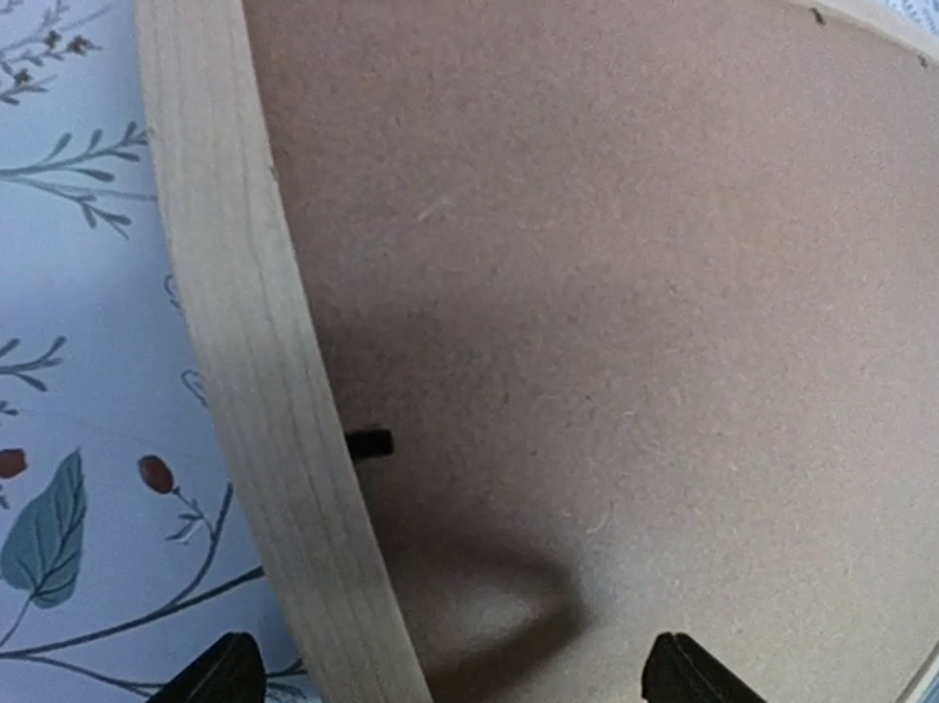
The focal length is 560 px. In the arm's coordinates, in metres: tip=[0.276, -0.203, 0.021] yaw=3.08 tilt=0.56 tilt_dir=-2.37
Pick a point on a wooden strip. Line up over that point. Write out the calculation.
Wooden strip: pixel (249, 323)
Where the gripper would land: (449, 660)
Error right in the picture ≈ -0.034 m
Error up in the picture ≈ 0.061 m
Picture right, in the arm's axes = (cos(yaw), sin(yaw)) = (cos(3.08), sin(3.08)) = (-0.998, 0.062)
Picture up, in the arm's axes = (-sin(yaw), cos(yaw)) = (-0.062, -0.998)
Move = error right * picture right + error up * picture up = -0.034 * (-0.998, 0.062) + 0.061 * (-0.062, -0.998) = (0.030, -0.063) m
New position = tip + move = (0.276, -0.203) + (0.030, -0.063) = (0.306, -0.266) m
Length of the move = sqrt(0.030^2 + (-0.063)^2) = 0.070 m
Lined up before the move (within 0.02 m)? 0.070 >= 0.02, so no
